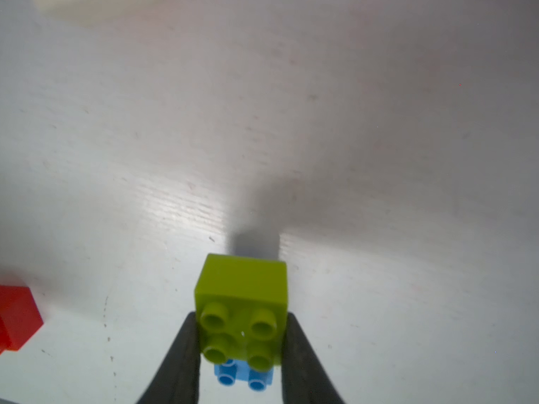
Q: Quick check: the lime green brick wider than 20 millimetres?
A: yep
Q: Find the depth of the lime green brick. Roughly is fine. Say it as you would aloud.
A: eighty-two millimetres
